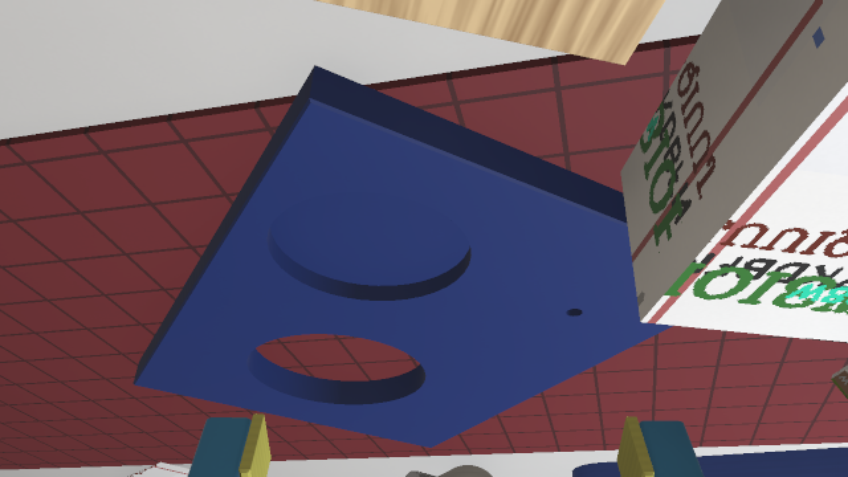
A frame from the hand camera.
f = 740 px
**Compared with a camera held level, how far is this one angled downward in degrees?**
Approximately 33 deg

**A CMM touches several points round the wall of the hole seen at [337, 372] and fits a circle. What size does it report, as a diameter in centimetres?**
Approximately 5 cm

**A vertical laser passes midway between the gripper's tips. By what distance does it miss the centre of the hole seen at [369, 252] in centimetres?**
Approximately 2 cm

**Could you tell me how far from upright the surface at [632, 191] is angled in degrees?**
Approximately 0 deg

